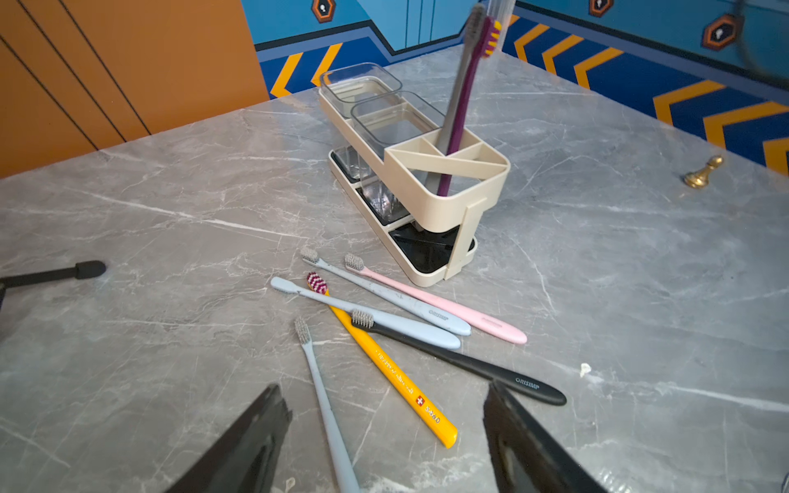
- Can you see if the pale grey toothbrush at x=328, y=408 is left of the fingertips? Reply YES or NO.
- YES
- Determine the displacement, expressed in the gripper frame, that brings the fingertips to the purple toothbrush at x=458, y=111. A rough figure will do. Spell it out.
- right by six centimetres, up by seven centimetres and forward by nineteen centimetres
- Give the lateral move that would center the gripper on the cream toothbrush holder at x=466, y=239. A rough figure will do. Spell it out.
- right by seven centimetres
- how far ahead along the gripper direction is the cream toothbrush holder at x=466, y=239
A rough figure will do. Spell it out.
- sixteen centimetres
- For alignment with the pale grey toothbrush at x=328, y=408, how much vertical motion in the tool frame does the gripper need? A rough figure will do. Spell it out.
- down by twelve centimetres
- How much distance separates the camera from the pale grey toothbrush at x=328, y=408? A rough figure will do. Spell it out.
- twenty-one centimetres
